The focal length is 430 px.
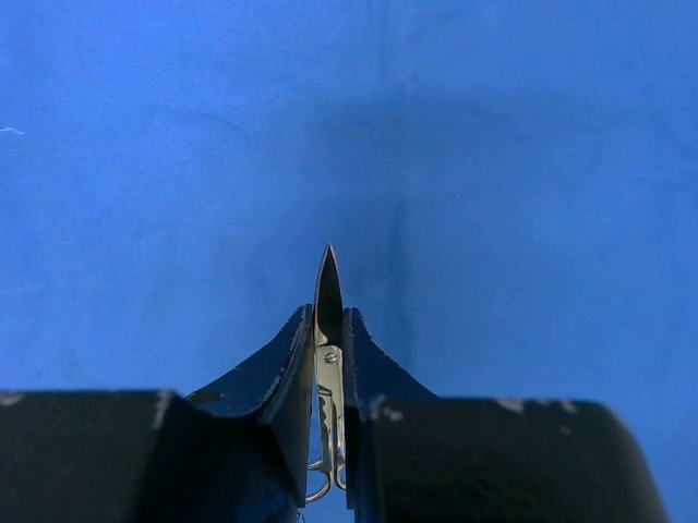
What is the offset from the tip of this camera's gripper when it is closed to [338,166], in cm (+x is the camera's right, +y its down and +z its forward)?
(0.1, -6.1, 4.0)

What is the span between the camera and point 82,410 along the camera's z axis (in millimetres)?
33

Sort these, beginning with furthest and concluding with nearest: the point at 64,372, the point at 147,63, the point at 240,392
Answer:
the point at 64,372 > the point at 147,63 > the point at 240,392

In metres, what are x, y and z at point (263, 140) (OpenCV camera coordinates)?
(-0.036, -0.054, 0.185)

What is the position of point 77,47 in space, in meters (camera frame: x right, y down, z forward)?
(-0.109, -0.089, 0.172)

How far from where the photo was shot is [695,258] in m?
0.21

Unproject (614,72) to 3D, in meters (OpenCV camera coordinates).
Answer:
(0.118, -0.086, 0.187)

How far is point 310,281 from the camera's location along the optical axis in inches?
7.85

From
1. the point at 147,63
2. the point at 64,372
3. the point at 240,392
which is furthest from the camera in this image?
the point at 64,372

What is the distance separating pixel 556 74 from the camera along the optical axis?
0.19 m

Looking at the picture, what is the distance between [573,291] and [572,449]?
0.20 m

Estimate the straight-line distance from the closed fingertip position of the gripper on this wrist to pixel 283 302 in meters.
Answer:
0.06

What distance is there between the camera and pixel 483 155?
0.629ft

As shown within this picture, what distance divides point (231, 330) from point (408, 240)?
9.3cm

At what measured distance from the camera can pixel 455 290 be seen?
0.671 ft

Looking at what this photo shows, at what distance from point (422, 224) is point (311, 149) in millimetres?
60

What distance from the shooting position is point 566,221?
201 mm

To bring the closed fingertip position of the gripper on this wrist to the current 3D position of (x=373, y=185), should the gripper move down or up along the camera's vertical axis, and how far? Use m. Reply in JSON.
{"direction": "up", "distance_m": 0.053}

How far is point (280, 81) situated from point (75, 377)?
167mm

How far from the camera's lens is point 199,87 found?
0.585 ft

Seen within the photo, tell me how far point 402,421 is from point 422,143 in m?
0.17

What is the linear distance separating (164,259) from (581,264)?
0.20 metres

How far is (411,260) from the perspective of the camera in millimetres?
200

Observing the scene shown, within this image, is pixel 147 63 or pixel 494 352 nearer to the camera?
pixel 147 63

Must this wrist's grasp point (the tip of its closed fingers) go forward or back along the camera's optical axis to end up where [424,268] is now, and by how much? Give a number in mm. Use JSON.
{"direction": "forward", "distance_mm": 52}
